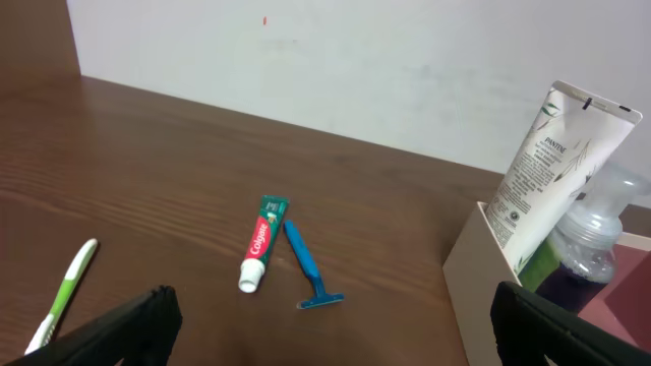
Q1. Robot, how far forward along the tool axis is the bottle located at (589, 244) from your fingertips?
[A] 495 mm [B] 72 mm [C] 137 mm [D] 260 mm
A1. C

Q2. Robot, how far forward along the tool axis is the tube located at (554, 174) from your fingertips?
[A] 239 mm [B] 585 mm [C] 374 mm [D] 153 mm
A2. D

Q3. Does the tube located at (554, 174) lie left or right of the jaws?
[A] right [B] left
A3. A

Q4. What's the horizontal offset of the bottle located at (589, 244) from the tool tip in this view?
[A] left by 202 mm [B] right by 202 mm
A4. B

